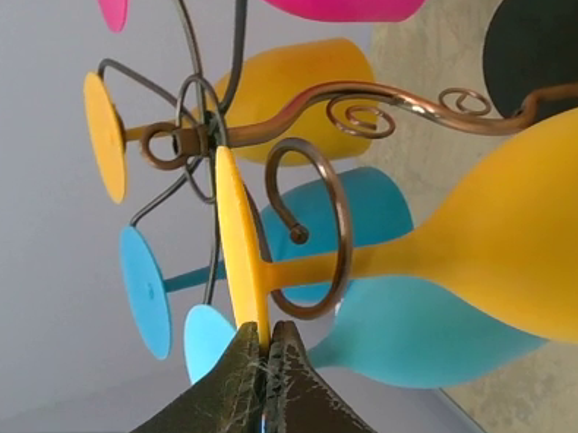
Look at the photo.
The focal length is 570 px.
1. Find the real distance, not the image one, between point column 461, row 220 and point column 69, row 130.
About 19.0 inches.
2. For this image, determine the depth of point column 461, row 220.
About 6.3 inches.
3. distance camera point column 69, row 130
About 21.9 inches.
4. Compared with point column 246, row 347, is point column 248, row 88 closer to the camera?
No.
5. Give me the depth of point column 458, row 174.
About 22.1 inches.
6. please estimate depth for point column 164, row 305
About 11.6 inches.
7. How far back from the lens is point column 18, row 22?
About 19.5 inches.
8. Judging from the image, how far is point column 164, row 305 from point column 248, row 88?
About 5.5 inches.
